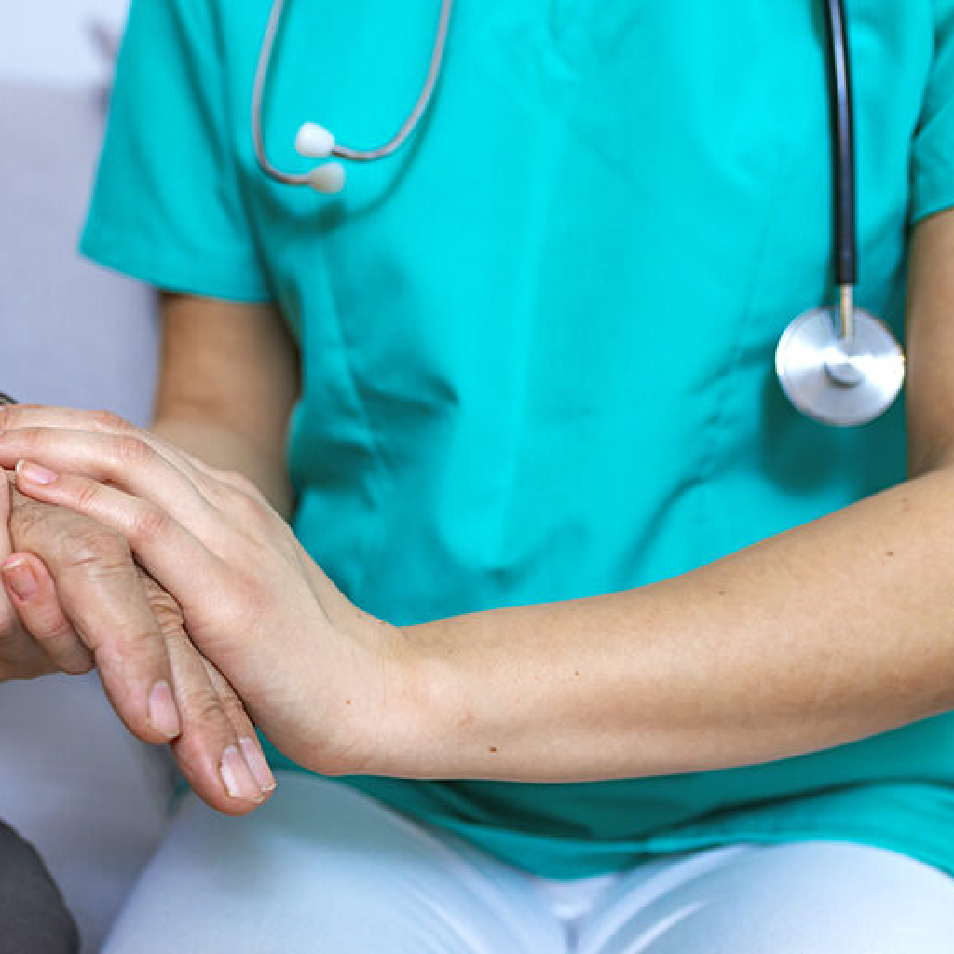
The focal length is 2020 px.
would the stethoscope chest piece be more than 0.8 in across
Write 1 for yes and 0 for no. -> 1
What depth would a depth sensor at the camera report for the stethoscope chest piece? A rough figure will do. -> It's about 28 in away.
